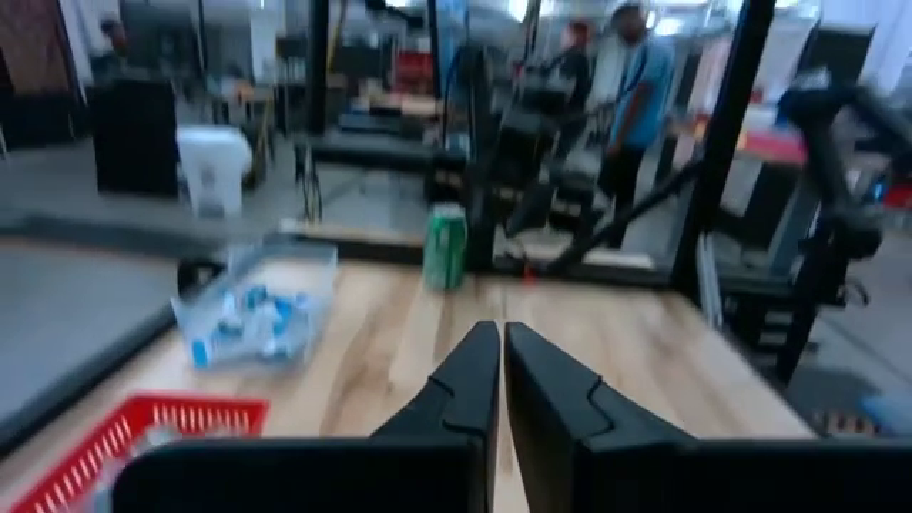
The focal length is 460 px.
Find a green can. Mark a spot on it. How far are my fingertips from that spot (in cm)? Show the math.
Where the fingertips would meet: at (502, 341), depth ≈ 11.0 cm
Green can: at (445, 241), depth ≈ 68.3 cm
Forward = object depth - fingertip depth = 68.3 - 11.0 = 57.3 cm
Right of the fingertips ≈ -3.2 cm
Down from the fingertips ≈ -4.7 cm
Total distance = √(forward² + right² + down²) = √(57.3² + (-3.2)² + (-4.7)²) = 57.6 cm
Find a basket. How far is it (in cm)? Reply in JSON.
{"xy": [194, 413], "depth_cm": 35.8}
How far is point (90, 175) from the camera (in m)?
3.605
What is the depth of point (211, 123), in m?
3.420
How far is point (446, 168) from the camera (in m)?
0.539
